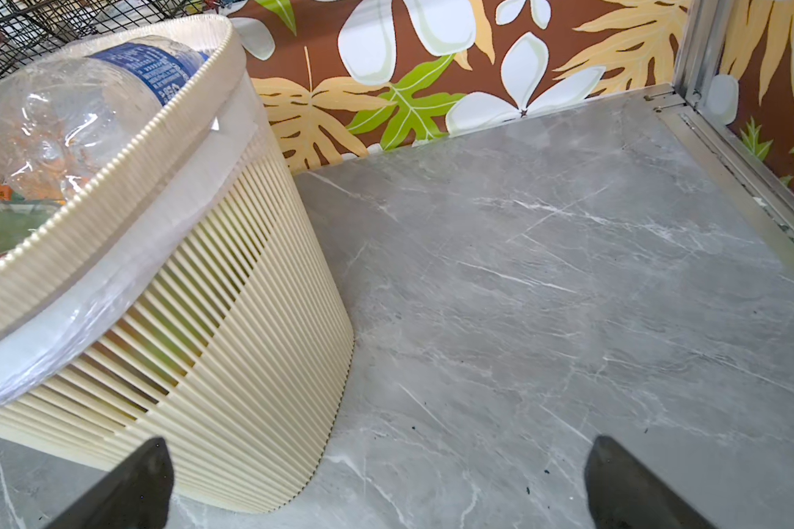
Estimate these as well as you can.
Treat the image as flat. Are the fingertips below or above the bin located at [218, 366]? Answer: Below
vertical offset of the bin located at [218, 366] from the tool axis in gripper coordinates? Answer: Down by 8.4 centimeters
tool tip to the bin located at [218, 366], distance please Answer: Approx. 16.5 centimeters
